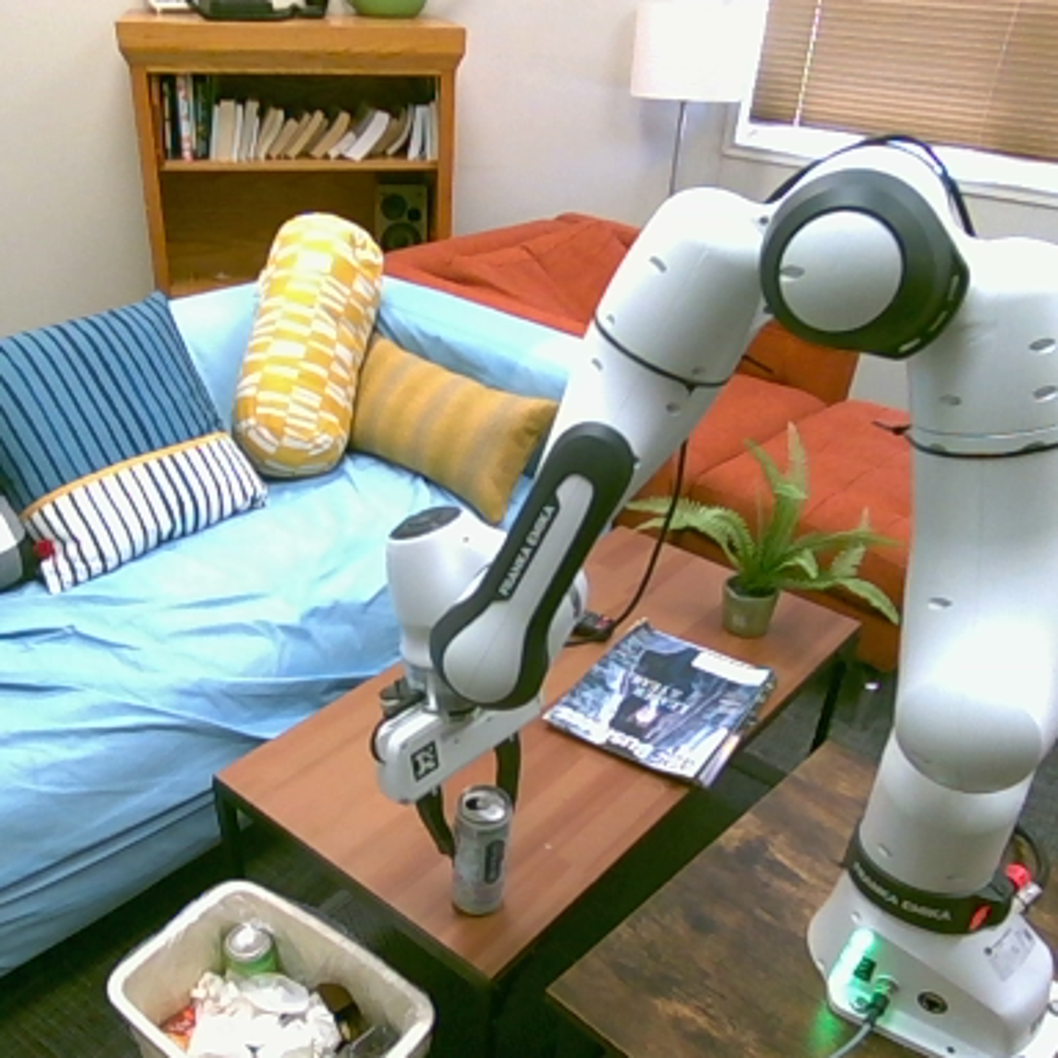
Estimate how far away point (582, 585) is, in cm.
95.4
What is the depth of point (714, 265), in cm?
72.3
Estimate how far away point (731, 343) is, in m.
0.756
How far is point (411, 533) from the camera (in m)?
0.951
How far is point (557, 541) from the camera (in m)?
0.813
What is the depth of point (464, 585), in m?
0.962
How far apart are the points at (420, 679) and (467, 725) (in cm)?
7.9
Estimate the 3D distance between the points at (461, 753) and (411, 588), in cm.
18.7
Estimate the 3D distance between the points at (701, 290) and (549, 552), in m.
0.209
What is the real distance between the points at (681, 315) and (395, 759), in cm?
46.3
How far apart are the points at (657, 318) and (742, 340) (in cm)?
6.4
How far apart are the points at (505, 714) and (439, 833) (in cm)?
13.5
